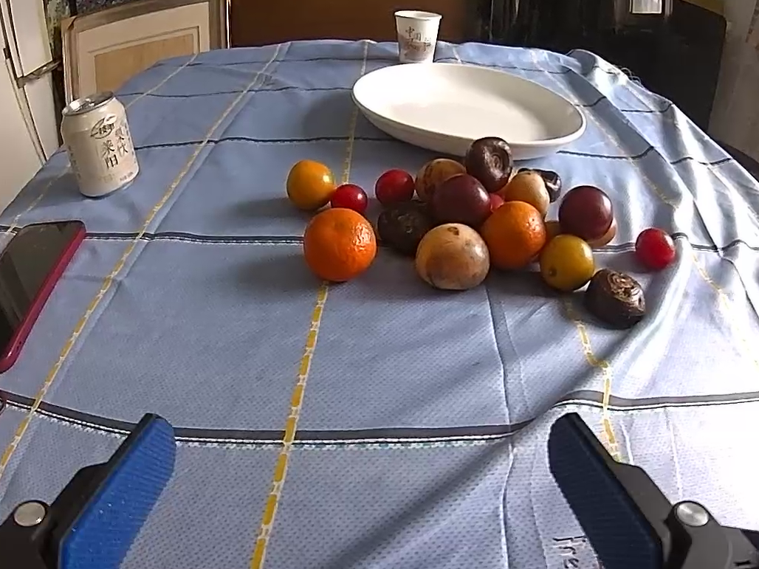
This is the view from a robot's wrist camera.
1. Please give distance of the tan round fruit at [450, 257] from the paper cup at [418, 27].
20.2 inches
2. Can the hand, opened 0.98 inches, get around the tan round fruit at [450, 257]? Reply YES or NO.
NO
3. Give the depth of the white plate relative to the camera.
19.7 inches
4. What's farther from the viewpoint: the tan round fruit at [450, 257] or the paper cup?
the paper cup
